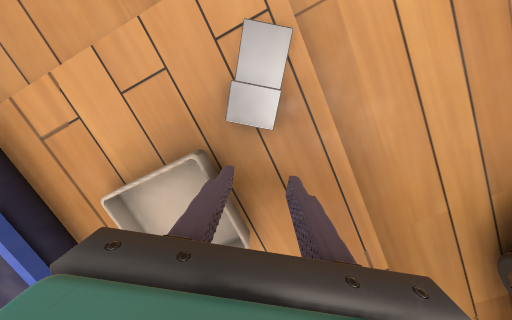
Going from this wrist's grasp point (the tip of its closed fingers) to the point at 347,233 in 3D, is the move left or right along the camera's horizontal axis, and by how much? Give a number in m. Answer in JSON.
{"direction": "right", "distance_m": 0.114}

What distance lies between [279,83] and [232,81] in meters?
0.051

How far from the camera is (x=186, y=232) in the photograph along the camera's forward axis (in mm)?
93

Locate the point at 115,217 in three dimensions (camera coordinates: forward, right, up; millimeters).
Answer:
(224, -163, -67)

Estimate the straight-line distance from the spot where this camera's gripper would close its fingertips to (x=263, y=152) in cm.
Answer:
3.7

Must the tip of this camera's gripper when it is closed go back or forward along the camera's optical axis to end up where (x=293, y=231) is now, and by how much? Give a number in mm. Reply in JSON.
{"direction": "forward", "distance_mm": 46}

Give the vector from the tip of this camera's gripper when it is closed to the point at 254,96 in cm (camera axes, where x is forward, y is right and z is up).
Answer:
(-2.1, -0.6, 8.3)

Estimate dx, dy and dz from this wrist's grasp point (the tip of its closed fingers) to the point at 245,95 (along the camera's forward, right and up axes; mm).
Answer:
(-21, -15, 84)

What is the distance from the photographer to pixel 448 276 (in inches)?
13.11

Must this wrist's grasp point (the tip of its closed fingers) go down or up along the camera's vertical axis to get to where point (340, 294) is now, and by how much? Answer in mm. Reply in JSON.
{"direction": "down", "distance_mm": 20}

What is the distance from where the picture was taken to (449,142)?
0.274 meters

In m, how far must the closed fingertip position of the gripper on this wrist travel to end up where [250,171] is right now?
0.030

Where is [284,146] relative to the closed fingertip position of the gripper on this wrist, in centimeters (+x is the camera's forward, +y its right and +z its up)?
(1.7, 2.8, 3.8)

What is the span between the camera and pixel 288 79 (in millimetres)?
205

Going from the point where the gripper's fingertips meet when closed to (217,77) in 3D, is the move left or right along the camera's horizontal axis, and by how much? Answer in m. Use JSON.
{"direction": "left", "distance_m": 0.046}

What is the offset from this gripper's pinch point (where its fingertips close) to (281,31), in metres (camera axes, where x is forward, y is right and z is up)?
(-0.016, 0.020, 0.149)

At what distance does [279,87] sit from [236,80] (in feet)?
0.157

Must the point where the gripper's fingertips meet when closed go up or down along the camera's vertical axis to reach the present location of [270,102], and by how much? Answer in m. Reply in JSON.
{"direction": "up", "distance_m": 0.078}

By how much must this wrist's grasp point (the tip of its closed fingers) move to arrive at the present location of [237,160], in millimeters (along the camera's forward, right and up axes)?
(23, -27, 22)

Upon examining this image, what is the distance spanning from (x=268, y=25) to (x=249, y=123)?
9.7cm
